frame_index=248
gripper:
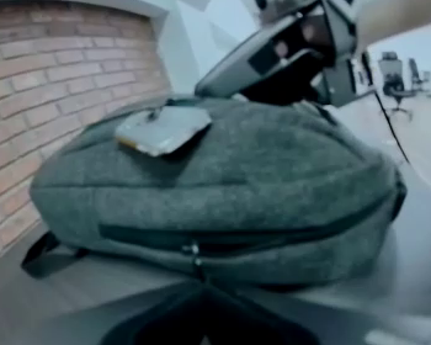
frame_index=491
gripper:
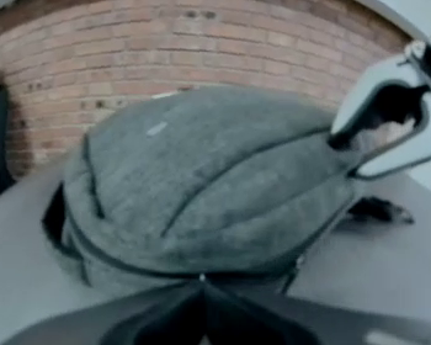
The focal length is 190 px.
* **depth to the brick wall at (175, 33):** 63 cm
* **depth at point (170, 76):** 70 cm
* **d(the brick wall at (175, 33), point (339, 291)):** 86 cm
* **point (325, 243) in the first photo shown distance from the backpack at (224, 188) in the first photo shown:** 7 cm
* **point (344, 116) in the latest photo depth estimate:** 16 cm
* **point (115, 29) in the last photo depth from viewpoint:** 59 cm
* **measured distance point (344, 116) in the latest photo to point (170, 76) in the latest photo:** 70 cm
